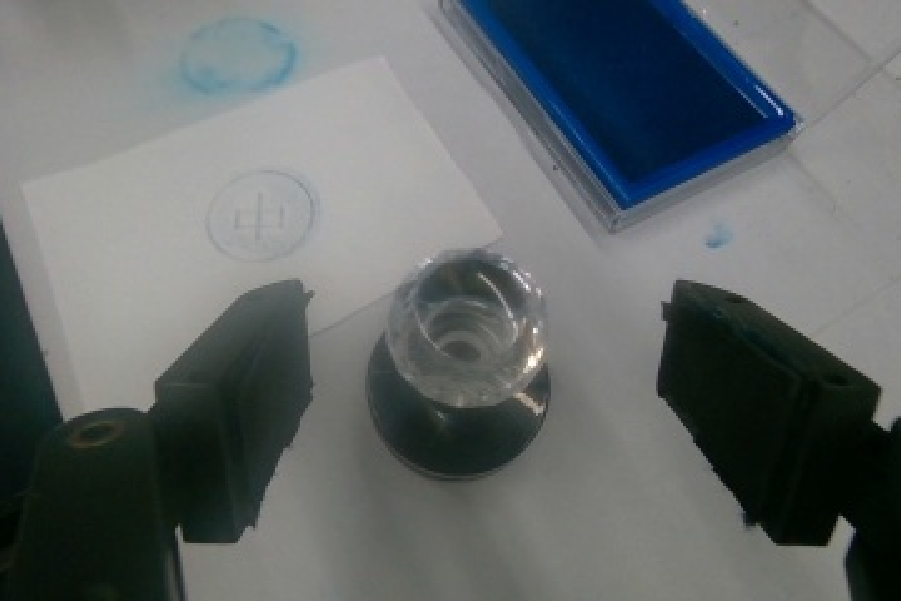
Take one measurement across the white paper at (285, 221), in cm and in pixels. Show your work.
Real span: about 14.9 cm
Edge pixels: (58, 305), (451, 161)
Span in pixels = sqrt((451 - 58)^2 + (305 - 161)^2) = 419 px
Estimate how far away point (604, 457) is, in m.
0.171
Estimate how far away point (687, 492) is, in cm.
16.7
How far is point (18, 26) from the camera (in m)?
0.236
